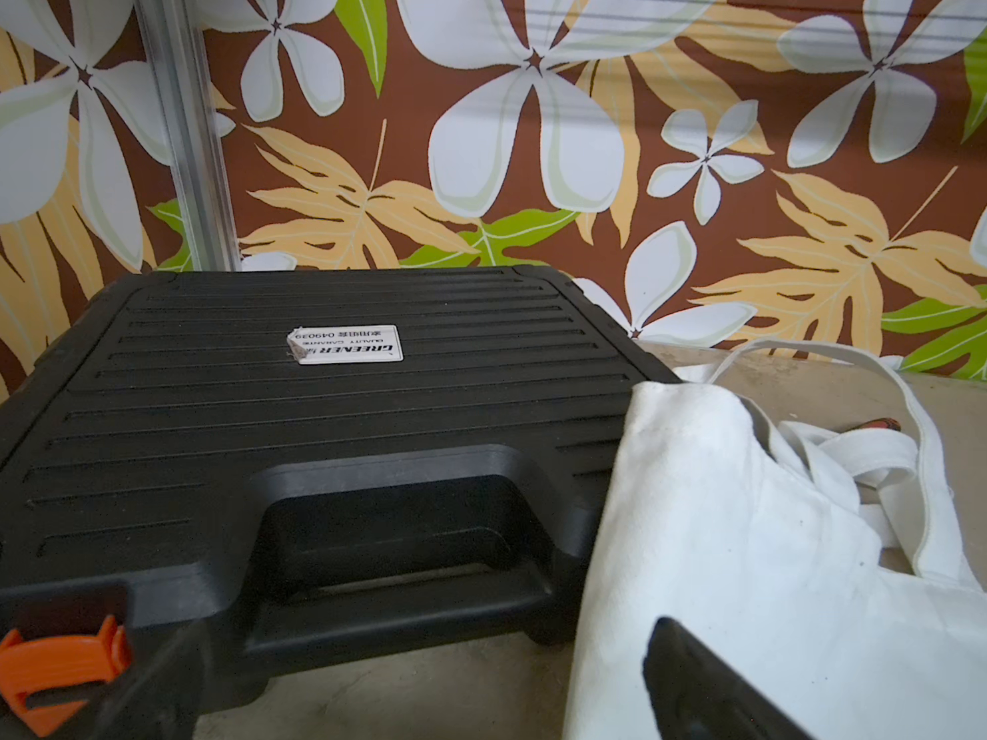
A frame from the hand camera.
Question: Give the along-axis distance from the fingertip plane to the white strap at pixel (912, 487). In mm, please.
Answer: 148 mm

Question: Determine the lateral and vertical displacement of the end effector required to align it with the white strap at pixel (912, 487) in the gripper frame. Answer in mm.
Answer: 283 mm to the right, 76 mm down

